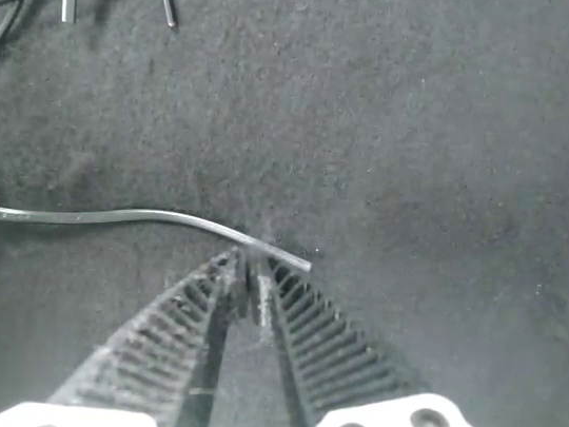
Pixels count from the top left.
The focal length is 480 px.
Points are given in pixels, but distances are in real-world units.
Q1. Kindly provide the distance between the point at (528,254) and the point at (105,295). Answer in a sentence.
A1. That's roughly 6.9 inches.

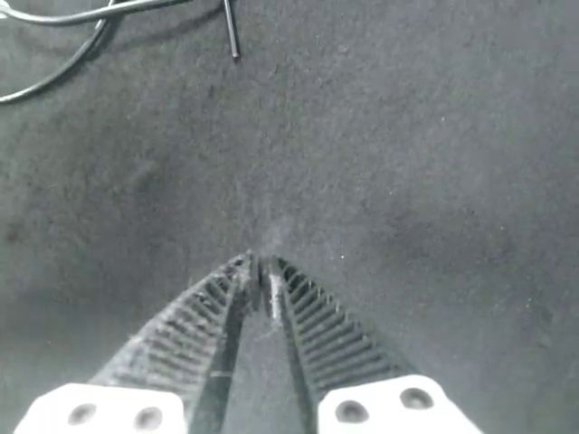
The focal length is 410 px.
Q2. Kindly provide the distance between the point at (560,150) and the point at (474,112). Answer in a sentence.
A2. That's roughly 1.8 inches.

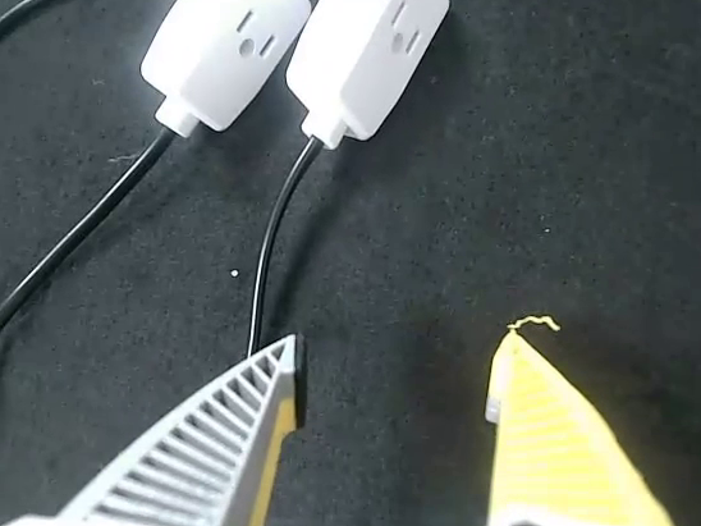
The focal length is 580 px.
Q3. Kindly provide the distance between the point at (378,382) and the point at (539,21). Answer in a sentence.
A3. That's roughly 4.3 inches.

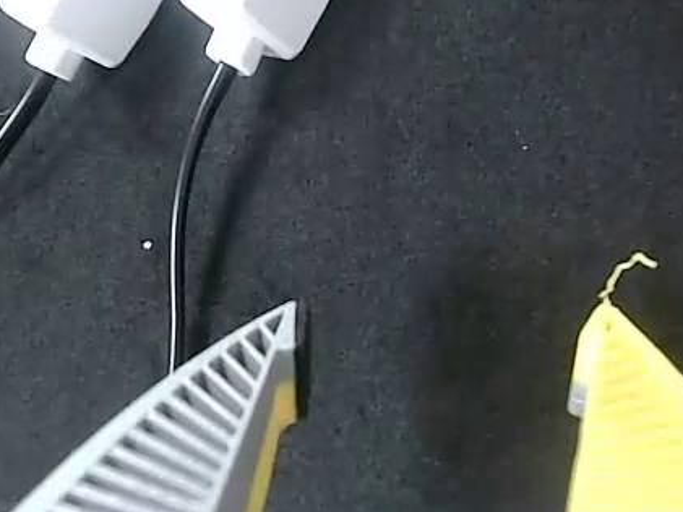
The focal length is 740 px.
Q4. Kindly provide the distance between the point at (500,51) and the point at (201,25). Answer in a sentence.
A4. That's roughly 2.9 inches.

